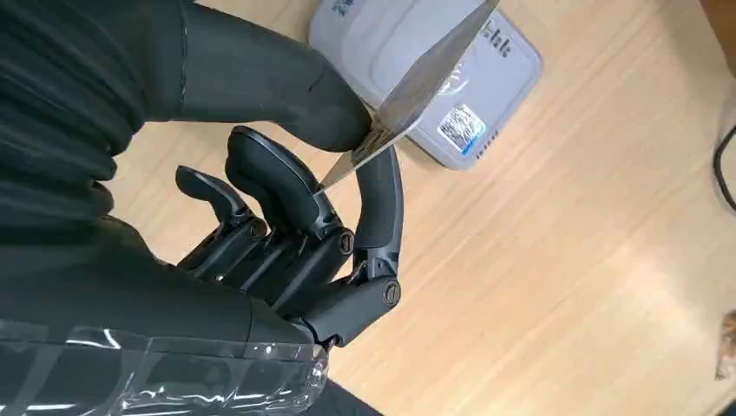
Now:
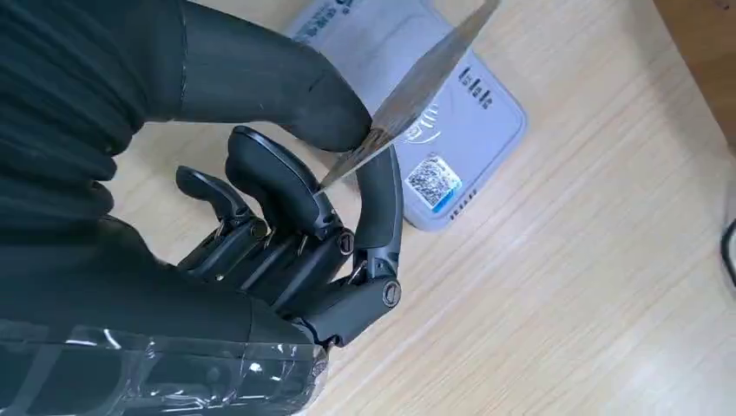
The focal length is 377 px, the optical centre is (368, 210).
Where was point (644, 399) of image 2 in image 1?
[636, 296]
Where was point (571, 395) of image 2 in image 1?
[575, 299]
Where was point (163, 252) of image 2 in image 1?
hidden
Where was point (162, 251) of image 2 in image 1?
hidden
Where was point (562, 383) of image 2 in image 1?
[568, 289]
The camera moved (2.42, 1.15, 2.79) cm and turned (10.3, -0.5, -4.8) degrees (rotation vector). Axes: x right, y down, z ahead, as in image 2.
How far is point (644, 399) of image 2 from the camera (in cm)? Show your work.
Same point in image 1: (636, 296)
Lens distortion: small
Without the rotation = (636, 296) rotated by (-10.3, 0.5, 4.8) degrees = (647, 397)
Shift in x = 647 - 644 = 3 px, too small to triangulate
Depth ≈ 32.0 cm
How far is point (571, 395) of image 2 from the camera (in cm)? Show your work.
Same point in image 1: (575, 299)
Lens distortion: small
Without the rotation = (575, 299) rotated by (-10.3, 0.5, 4.8) degrees = (582, 394)
Shift in x = 582 - 571 = 11 px
Pixels from centre = 582 - 368 = 214 px
Depth = (focal length · move right - pixels from centre · move ahead) / shift = (377 · 2.42 - 214 · 2.79) / 11 = (912.34 - 597.06) / 11 = 315.28 / 11 = 28.7 cm
